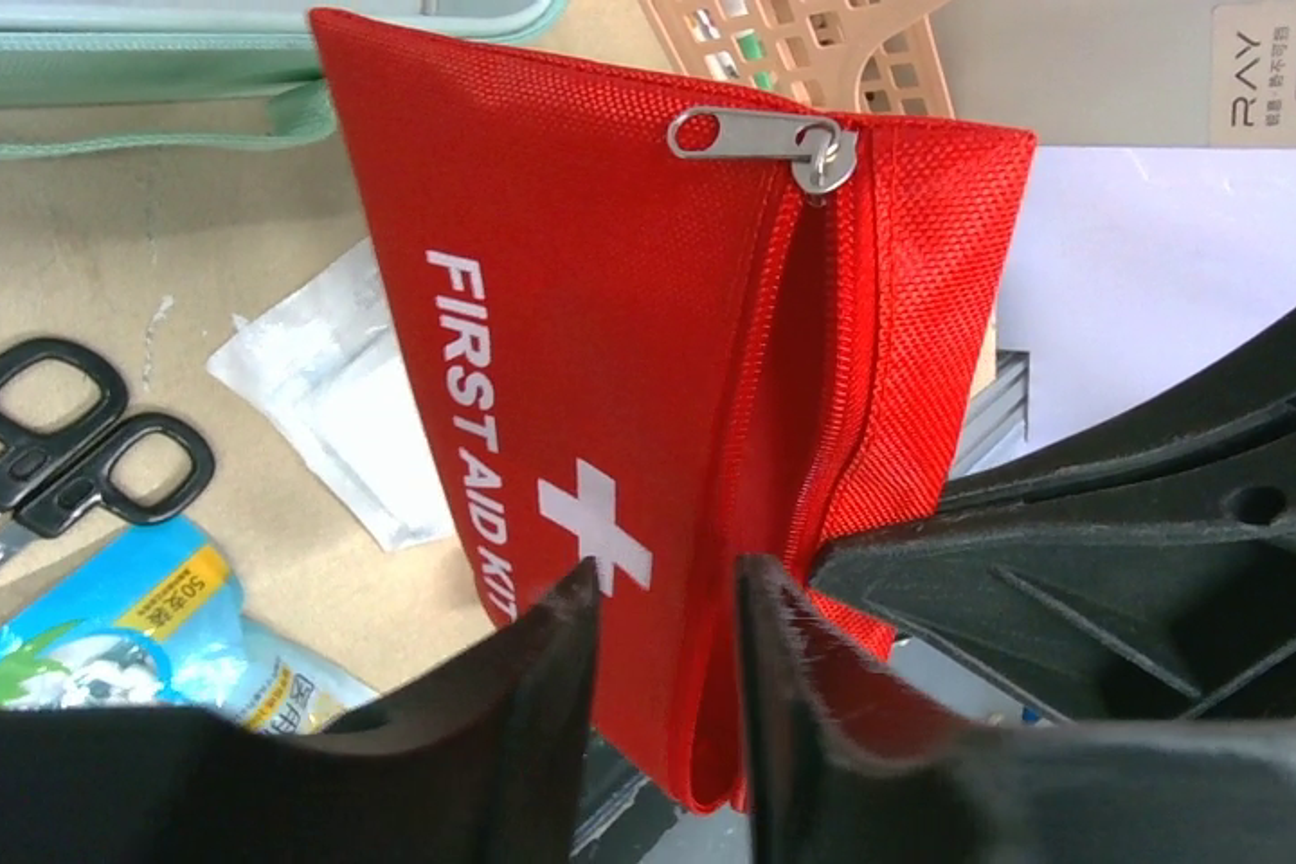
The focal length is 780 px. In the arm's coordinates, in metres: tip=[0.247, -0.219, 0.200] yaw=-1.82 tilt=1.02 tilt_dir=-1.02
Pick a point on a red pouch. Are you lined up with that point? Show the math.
Red pouch: at (692, 328)
Going straight down, the gripper lands at: (667, 565)
Error right in the picture ~ -0.011 m, after correcting for the viewing angle (in raw pixels, the point is right of the landing spot)
Error up in the picture ~ 0.047 m
Picture right, in the arm's axes = (cos(yaw), sin(yaw)) = (cos(-1.82), sin(-1.82)) = (-0.247, -0.969)
Picture up, in the arm's axes = (-sin(yaw), cos(yaw)) = (0.969, -0.247)
Move = error right * picture right + error up * picture up = -0.011 * (-0.247, -0.969) + 0.047 * (0.969, -0.247) = (0.048, -0.001) m
Target = tip + move = (0.247, -0.219) + (0.048, -0.001) = (0.295, -0.220) m
Distance to move = sqrt(0.048**2 + (-0.001)**2) = 0.048 m
Lined up (within 0.02 m)? 0.048 >= 0.02, so no
